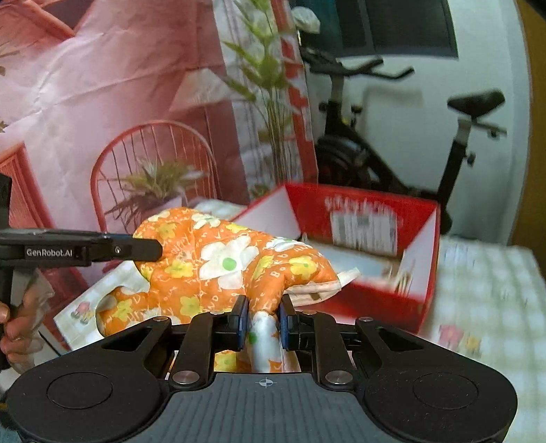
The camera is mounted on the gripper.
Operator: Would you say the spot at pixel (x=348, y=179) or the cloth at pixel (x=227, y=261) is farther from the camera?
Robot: spot at pixel (x=348, y=179)
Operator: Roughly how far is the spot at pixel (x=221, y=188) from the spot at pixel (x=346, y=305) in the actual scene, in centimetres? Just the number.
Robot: 70.7
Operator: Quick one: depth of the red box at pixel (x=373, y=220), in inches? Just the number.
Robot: 17.5
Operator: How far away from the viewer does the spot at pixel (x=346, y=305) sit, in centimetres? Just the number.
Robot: 26.7
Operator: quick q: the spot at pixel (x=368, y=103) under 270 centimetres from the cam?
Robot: Yes
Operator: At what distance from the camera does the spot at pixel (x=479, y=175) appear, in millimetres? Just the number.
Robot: 937
